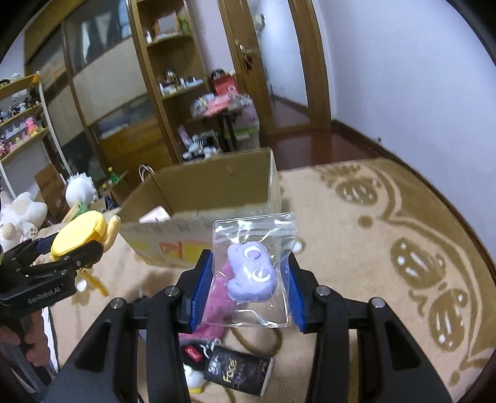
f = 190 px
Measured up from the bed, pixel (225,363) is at 0.8 in.
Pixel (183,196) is 1.6 in above the bed.
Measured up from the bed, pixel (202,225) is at 3.7 in.
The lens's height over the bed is 8.9 in.
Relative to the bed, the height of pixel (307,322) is 5.9 in.
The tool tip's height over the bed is 4.7 in.
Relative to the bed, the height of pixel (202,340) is 1.3 in.
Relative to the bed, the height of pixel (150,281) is 0.0 in.
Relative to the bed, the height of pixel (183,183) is 2.8 in.
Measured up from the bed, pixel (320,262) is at 0.0 in.
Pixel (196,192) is 1.8 in above the bed.
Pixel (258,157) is 3.8 in above the bed.
